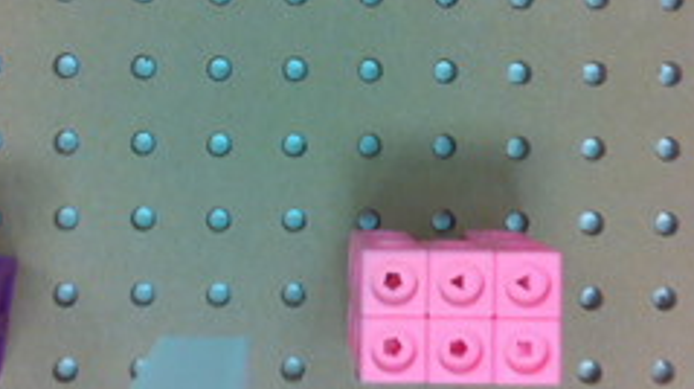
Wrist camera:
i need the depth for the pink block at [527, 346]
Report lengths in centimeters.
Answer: 25.3
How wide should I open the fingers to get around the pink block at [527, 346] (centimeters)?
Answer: 1.8
